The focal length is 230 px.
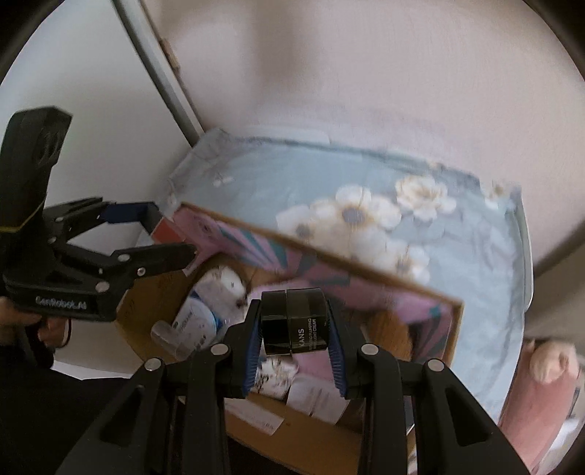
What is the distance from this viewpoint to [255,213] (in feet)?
1.220

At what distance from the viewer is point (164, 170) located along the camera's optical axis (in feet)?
1.353

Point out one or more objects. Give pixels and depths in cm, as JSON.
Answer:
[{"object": "small black cream jar", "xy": [294, 322], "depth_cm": 10.6}]

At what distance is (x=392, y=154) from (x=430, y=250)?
0.580ft

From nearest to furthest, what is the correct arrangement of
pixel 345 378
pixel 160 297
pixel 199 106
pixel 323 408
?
pixel 345 378 → pixel 323 408 → pixel 160 297 → pixel 199 106

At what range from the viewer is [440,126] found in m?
0.245

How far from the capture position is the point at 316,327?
104mm

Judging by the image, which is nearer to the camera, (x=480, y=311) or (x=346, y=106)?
(x=480, y=311)

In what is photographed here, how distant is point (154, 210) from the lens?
0.637 ft

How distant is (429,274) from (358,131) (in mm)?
257

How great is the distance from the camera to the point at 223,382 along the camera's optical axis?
6.4 cm

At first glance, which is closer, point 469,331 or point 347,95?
point 469,331

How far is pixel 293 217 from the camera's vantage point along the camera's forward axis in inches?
13.85

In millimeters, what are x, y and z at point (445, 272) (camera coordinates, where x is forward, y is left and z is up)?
(260, -212, -34)

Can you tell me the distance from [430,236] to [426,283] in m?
0.075

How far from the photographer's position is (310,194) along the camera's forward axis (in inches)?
14.51

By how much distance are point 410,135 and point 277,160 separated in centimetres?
25.6

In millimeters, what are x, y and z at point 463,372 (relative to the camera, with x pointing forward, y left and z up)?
(191, -216, -158)
